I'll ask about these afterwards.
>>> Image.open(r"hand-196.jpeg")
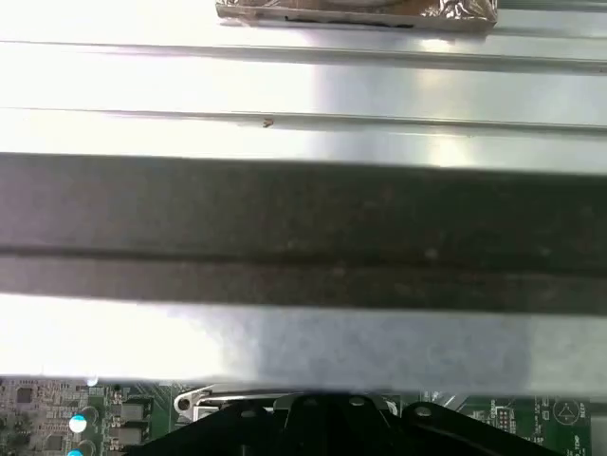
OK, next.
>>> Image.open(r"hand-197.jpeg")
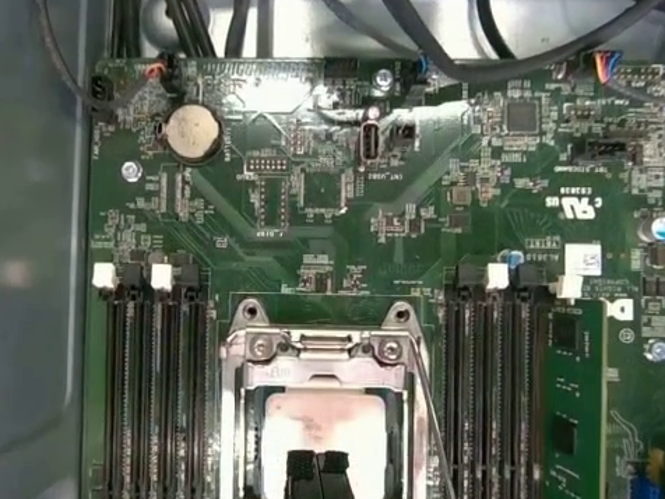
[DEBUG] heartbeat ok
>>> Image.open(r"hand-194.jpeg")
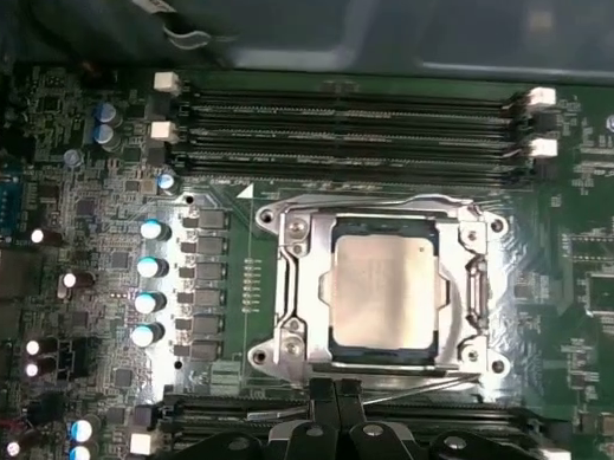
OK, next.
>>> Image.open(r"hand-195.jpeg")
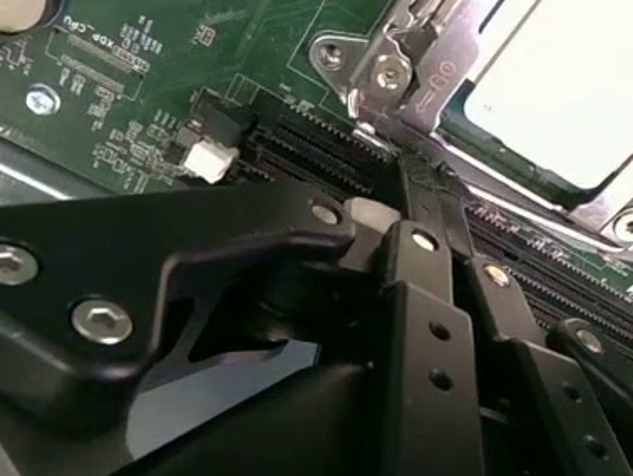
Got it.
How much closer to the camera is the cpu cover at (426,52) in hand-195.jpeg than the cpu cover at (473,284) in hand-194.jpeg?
4.9 centimeters

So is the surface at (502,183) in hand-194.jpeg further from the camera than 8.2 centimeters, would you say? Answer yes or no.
yes

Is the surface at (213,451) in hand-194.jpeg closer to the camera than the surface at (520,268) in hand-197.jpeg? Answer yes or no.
yes

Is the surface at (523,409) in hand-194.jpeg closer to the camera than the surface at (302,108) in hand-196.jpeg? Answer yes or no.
yes

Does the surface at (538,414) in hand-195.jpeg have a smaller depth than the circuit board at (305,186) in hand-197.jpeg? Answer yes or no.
yes

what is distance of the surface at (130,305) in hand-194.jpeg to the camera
roughly 18.7 centimeters

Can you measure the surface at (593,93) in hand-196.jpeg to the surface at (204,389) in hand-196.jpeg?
roughly 26.3 centimeters

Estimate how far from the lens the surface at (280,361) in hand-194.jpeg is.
roughly 18.3 centimeters

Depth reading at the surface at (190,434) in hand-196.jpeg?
roughly 12.3 centimeters

